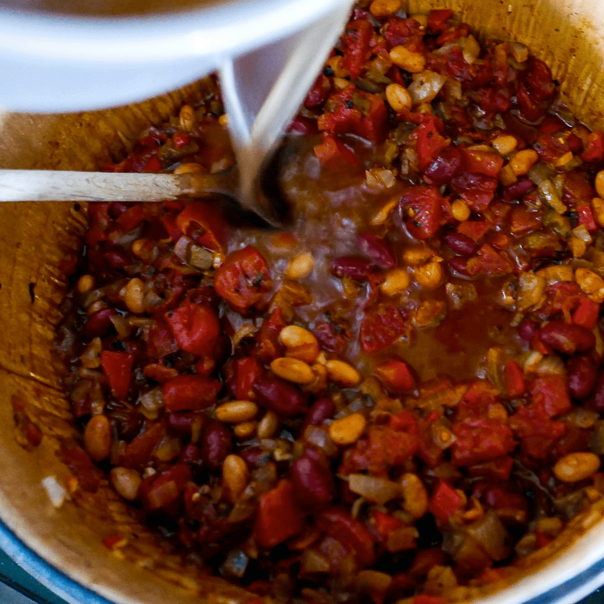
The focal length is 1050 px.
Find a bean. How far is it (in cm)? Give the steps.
Pixel: (279, 397)
Edge pixels: (253, 383), (305, 410)
Size in the image = √((305 − 253)² + (410 − 383)²) = 59 px
Real size ≈ 1.7 cm
Depth = focal length × real size ÷ size in the image = 1050 × 1.7 ÷ 59 = 30.3 cm
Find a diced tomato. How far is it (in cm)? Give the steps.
Pixel: (244, 279)
Edge pixels: (242, 247), (245, 311)
Size in the image = √((245 − 242)² + (311 − 247)²) = 64 px
Real size ≈ 2.0 cm
Depth = focal length × real size ÷ size in the image = 1050 × 2.0 ÷ 64 = 32.8 cm
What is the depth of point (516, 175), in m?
0.341
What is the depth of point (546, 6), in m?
0.343
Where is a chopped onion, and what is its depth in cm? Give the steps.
Pixel: (374, 488)
Edge pixels: (348, 482), (399, 494)
Size in the image = √((399 − 348)² + (494 − 482)²) = 52 px
Real size ≈ 1.4 cm
Depth = focal length × real size ÷ size in the image = 1050 × 1.4 ÷ 52 = 28.3 cm
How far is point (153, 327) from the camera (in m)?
0.323
